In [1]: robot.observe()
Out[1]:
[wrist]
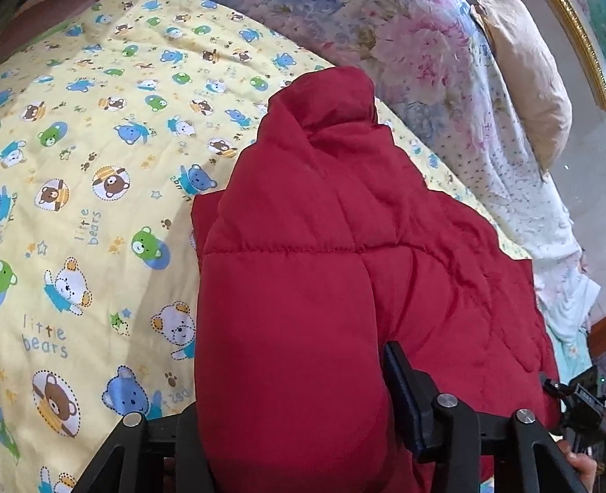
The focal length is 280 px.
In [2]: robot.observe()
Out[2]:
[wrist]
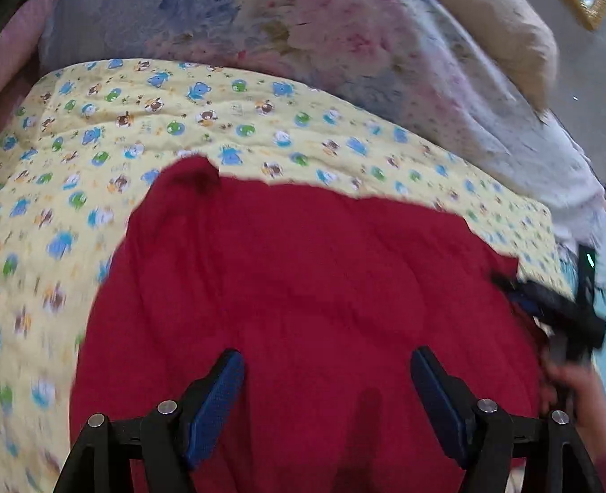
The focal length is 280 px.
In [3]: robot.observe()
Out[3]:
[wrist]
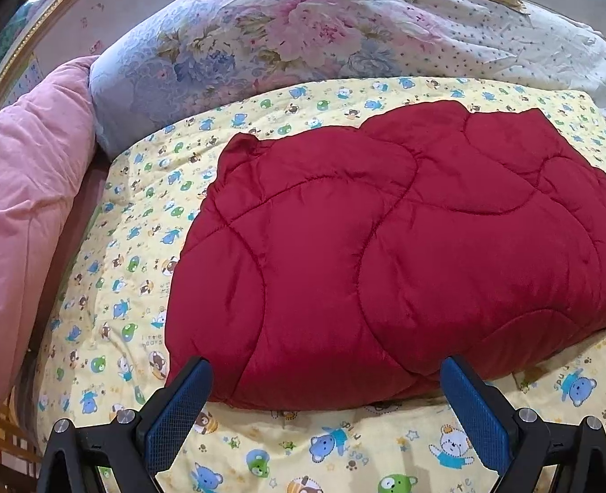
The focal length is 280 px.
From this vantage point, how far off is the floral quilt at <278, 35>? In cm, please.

47.4 cm

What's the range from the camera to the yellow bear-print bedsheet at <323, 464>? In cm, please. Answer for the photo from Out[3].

15.1 cm

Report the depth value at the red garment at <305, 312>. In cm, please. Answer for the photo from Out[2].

16.3 cm

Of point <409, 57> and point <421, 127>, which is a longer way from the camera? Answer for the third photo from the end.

point <421, 127>

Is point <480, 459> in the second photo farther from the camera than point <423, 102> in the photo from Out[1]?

no

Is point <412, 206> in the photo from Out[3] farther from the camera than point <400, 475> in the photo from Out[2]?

yes

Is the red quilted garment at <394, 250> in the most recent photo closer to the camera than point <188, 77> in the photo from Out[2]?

yes

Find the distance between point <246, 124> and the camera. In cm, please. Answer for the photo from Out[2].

40.5 cm

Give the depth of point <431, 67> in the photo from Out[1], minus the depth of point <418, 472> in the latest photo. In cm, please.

31.6 cm

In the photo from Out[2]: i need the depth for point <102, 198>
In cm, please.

26.7 cm

